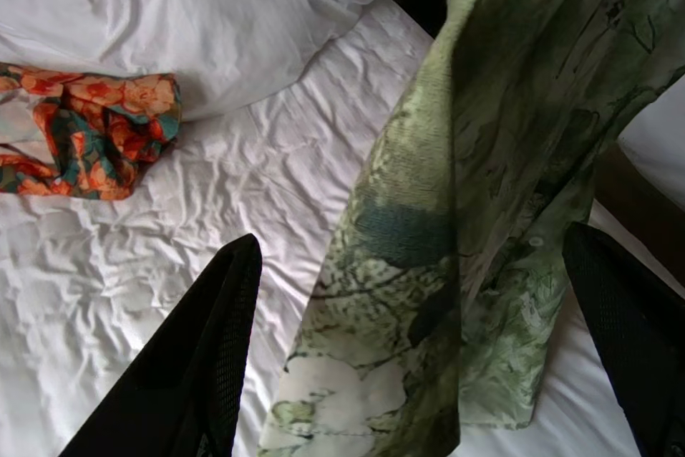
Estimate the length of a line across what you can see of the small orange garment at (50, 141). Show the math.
Physical span ~ 21.3 cm
Opposite edges: (47, 194), (56, 71)
Apparent span = sqrt((56 - 47)**2 + (194 - 71)**2) = 123 px
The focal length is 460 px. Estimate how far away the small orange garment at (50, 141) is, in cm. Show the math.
Distance = focal length * physical span / apparent span = 460 * 21.3 / 123 = 79.7 cm
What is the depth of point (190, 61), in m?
0.84
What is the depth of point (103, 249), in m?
0.77
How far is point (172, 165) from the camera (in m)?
0.87
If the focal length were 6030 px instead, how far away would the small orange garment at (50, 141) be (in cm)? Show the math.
Distance = focal length * physical span / apparent span = 6030 * 21.3 / 123 = 1044.2 cm
